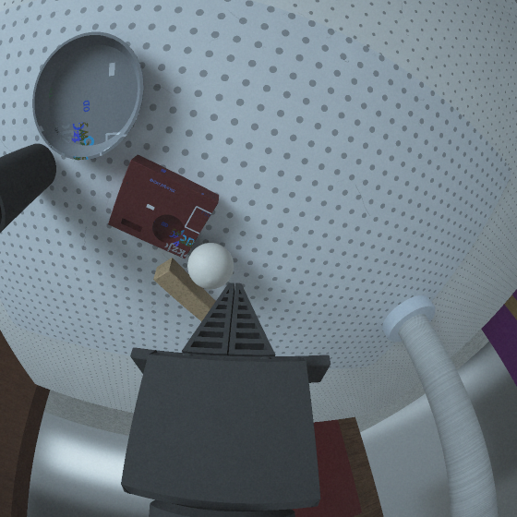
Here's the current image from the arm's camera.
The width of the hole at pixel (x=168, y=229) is 3 cm.
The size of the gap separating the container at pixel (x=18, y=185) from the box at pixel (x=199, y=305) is 13 cm.
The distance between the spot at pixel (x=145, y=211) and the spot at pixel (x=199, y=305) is 11 cm.
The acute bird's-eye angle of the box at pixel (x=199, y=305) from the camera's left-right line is 61°.
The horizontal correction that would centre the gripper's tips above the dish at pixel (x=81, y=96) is 16 cm.
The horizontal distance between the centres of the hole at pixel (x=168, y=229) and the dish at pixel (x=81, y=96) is 12 cm.
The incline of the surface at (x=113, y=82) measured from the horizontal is 0°.
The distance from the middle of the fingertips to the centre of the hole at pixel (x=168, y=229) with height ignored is 5 cm.
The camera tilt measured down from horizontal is 52°.
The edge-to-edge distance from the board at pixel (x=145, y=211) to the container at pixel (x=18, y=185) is 7 cm.
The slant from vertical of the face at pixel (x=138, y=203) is 90°.
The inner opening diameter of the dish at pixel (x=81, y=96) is 9 cm.
